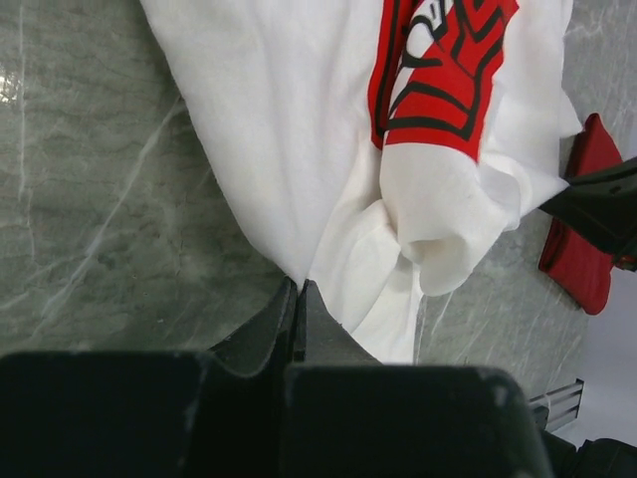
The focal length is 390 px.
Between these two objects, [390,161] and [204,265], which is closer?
[204,265]

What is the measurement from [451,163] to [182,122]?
0.139m

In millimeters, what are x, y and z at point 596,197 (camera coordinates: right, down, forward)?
(213, -33, 294)

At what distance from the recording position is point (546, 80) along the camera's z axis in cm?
32.1

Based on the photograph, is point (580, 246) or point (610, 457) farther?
point (580, 246)

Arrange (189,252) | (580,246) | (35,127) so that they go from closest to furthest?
(35,127) → (189,252) → (580,246)

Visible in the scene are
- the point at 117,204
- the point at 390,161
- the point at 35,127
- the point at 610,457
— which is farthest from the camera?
the point at 610,457

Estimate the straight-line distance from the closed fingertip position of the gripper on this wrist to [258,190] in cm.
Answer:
4.8

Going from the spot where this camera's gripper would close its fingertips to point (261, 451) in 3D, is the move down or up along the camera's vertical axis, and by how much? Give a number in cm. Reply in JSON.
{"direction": "down", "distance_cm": 1.7}

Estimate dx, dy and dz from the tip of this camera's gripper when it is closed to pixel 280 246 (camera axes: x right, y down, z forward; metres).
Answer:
(-0.010, -0.016, 0.019)

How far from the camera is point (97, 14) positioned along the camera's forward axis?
156 millimetres

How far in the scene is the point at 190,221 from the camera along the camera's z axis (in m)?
0.194

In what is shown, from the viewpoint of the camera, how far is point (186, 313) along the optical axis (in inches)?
7.89

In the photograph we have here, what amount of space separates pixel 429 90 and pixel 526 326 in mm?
388

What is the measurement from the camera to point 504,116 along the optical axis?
31.6cm

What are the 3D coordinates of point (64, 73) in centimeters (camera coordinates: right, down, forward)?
(-10.0, -6.7, 15.2)

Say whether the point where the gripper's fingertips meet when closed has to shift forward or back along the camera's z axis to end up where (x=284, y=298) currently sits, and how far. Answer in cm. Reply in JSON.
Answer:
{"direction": "back", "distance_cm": 3.1}

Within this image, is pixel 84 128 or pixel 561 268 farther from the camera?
pixel 561 268

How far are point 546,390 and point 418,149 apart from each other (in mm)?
549

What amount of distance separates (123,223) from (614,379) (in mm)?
828

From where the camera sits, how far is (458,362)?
0.392m

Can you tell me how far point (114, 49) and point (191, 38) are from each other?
34mm

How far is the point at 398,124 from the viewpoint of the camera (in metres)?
0.227

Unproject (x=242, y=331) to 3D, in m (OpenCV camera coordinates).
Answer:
(-0.018, 0.022, 0.094)

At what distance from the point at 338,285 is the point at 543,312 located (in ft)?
1.440

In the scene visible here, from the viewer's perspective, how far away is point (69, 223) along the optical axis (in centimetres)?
16.1

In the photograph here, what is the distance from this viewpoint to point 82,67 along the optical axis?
15.6 centimetres
